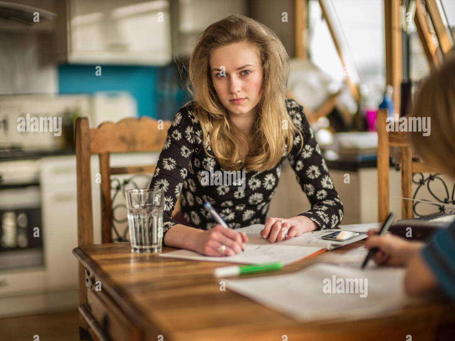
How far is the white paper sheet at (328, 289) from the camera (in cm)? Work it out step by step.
Edges: (226, 288), (403, 278)
Actual size ≈ 23.2 cm
Size in the image = √((403 − 226)² + (288 − 278)²) = 177 px
Focal length ≈ 510 px
Depth = focal length × actual size ÷ size in the image = 510 × 23.2 ÷ 177 = 66.8 cm
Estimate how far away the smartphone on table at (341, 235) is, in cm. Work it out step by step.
Edges: (322, 235), (358, 235)
Actual size ≈ 7.5 cm
Size in the image = 358 − 322 = 36 px
Depth = focal length × actual size ÷ size in the image = 510 × 7.5 ÷ 36 = 106.2 cm
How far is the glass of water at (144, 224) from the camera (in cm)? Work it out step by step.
Edges: (144, 188), (144, 253)
Actual size ≈ 12.5 cm
Size in the image = 253 − 188 = 65 px
Depth = focal length × actual size ÷ size in the image = 510 × 12.5 ÷ 65 = 98.1 cm
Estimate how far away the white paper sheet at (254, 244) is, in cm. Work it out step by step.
Edges: (160, 255), (365, 235)
Actual size ≈ 39.0 cm
Size in the image = √((365 − 160)² + (255 − 235)²) = 206 px
Depth = focal length × actual size ÷ size in the image = 510 × 39.0 ÷ 206 = 96.6 cm
